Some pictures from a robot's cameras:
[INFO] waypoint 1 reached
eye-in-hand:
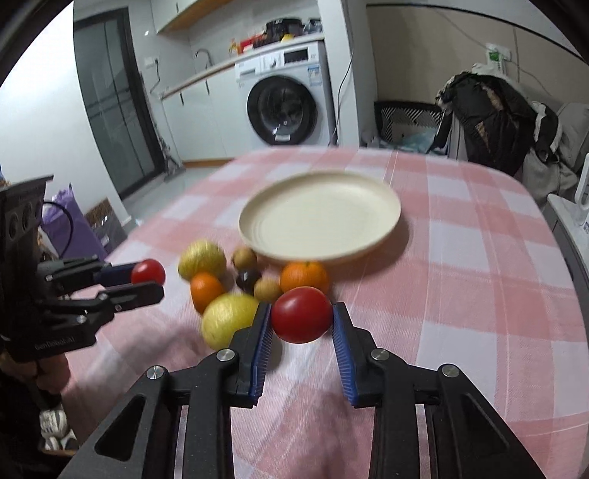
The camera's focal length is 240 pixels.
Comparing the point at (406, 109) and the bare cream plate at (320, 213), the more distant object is the point at (406, 109).
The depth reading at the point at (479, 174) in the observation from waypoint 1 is 33.9 centimetres.
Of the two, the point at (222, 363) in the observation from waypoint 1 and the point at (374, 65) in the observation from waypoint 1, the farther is the point at (374, 65) in the observation from waypoint 1.
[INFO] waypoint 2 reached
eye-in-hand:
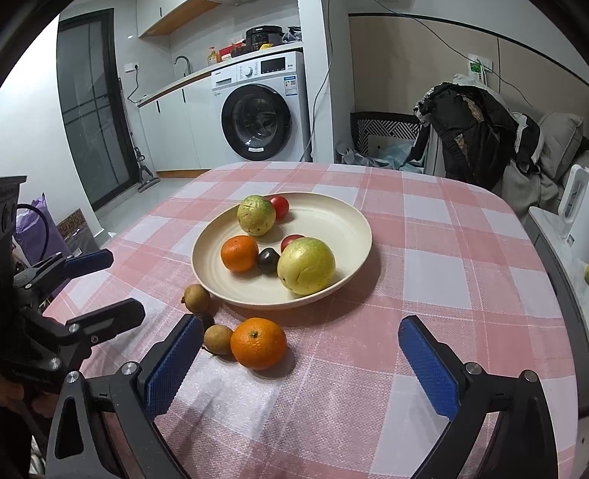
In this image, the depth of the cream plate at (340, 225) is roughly 28.1 centimetres.
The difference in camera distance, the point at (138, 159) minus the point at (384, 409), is 174.6 centimetres.
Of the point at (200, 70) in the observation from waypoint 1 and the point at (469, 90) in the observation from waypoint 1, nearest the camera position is the point at (469, 90) in the observation from waypoint 1.
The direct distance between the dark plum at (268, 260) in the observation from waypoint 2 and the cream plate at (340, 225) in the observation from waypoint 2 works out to 10.4 centimetres.
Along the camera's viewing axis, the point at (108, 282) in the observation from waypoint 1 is 13.4 centimetres out.
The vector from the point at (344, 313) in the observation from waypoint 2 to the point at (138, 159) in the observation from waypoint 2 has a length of 245.3 centimetres.
